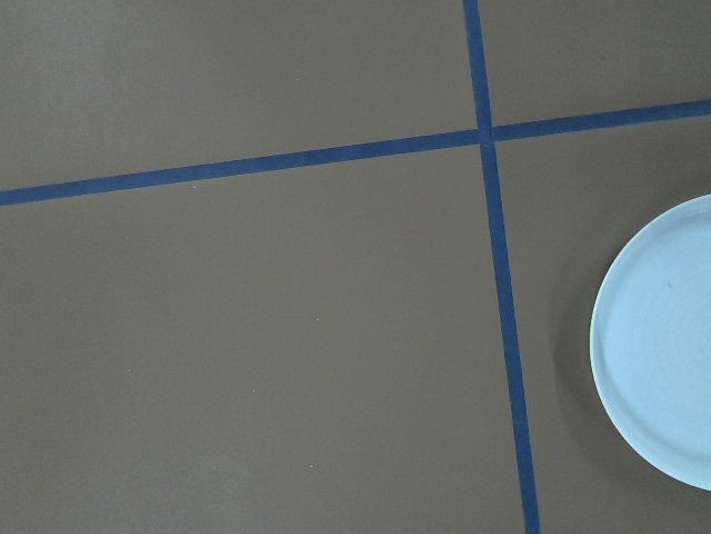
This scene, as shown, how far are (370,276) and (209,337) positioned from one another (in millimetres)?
122

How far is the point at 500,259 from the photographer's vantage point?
0.358m

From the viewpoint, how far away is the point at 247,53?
36.9cm

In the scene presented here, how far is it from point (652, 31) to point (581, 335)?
21.0cm

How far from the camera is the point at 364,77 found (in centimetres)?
36.4

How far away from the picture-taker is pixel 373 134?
0.363 metres

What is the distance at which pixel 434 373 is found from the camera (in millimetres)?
361

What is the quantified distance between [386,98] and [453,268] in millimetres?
127

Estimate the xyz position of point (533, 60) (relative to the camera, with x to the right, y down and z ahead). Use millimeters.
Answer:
(122, -147, 356)

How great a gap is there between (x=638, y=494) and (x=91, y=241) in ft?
1.372

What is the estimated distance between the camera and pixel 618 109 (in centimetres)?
35.2

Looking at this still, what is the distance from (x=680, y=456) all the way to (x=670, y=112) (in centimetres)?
22.8

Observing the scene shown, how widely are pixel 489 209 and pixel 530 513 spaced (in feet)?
0.685

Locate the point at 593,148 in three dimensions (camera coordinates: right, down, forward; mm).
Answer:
(161, -87, 353)

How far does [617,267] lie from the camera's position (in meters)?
0.345

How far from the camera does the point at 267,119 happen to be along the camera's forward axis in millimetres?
368

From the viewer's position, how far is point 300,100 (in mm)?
366

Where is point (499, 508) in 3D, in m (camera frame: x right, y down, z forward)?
(0.099, 0.159, 0.358)
